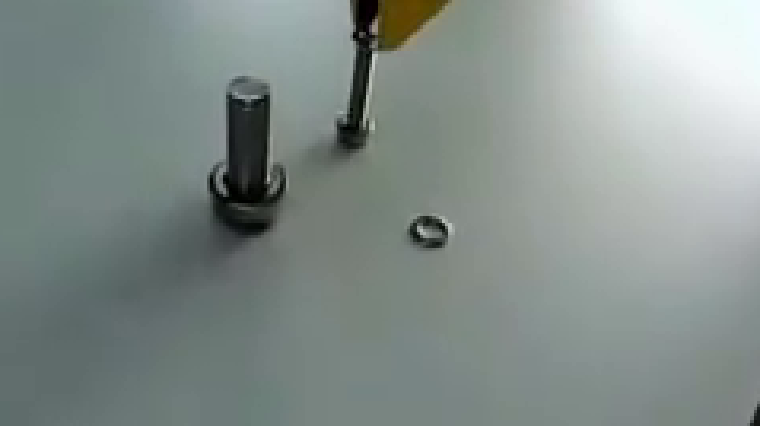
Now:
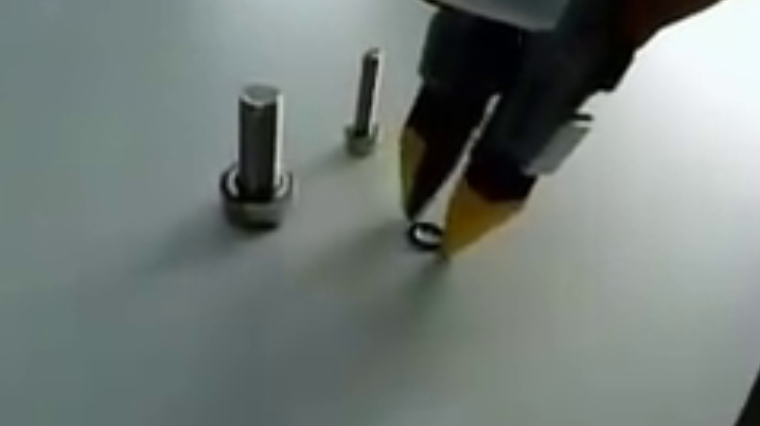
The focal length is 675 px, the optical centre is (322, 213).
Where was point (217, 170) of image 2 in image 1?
[205, 167]
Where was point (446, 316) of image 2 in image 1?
[450, 312]
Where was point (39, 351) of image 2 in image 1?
[26, 367]
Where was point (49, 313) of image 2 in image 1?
[34, 325]
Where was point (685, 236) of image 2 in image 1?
[686, 219]
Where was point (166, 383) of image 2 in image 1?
[162, 396]
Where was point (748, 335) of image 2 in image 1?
[755, 320]
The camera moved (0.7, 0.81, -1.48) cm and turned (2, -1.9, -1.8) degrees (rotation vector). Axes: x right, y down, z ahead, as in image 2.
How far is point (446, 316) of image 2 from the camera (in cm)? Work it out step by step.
Same point in image 1: (450, 312)
Lens distortion: small
With the camera's turn undone = (450, 312) rotated by (-2, 1.9, 1.8) degrees = (471, 341)
Disparity in x = 471 - 446 = 25 px
Pixels from centre = 471 - 322 = 149 px
Depth = (focal length * move right - pixels from centre * move ahead) / disparity = (675 * 0.7 - 149 * (-1.48)) / 25 = (472.5 - (-220.52)) / 25 = 693.02 / 25 = 27.7 cm
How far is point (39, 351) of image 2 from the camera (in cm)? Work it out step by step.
Same point in image 1: (26, 367)
Lens distortion: too large to triangulate
Depth: about 25.2 cm
